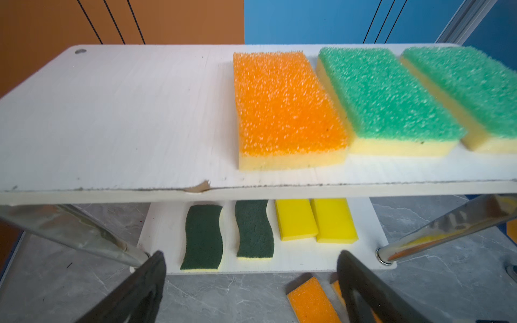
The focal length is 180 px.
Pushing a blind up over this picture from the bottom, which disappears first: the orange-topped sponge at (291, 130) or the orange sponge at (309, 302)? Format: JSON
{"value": "the orange sponge"}
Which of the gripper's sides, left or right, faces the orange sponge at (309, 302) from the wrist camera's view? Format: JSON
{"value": "right"}
